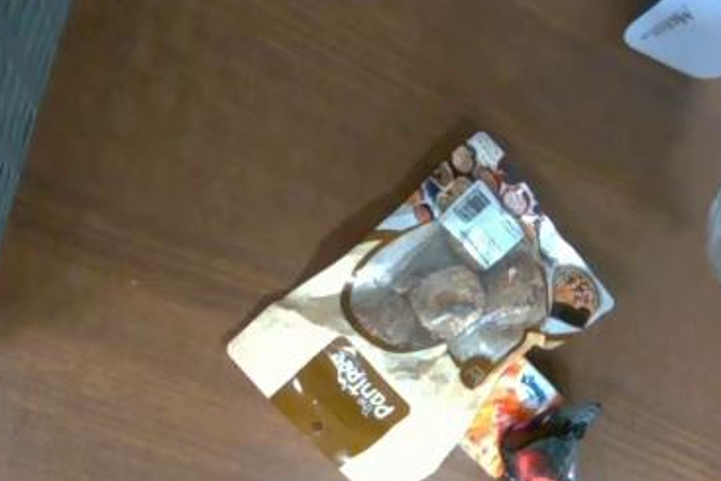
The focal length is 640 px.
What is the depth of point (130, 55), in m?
0.400
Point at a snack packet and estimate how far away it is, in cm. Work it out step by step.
Position in the image: (370, 354)
Endpoints: (301, 431), (549, 222)
Size in pixels = √((549 - 301)² + (431 - 222)²) = 324 px
Real size ≈ 22.2 cm
Distance = focal length × real size / size in pixels = 640 × 22.2 / 324 = 43.9 cm
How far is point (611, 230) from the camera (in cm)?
48.0
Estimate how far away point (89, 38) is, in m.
0.394
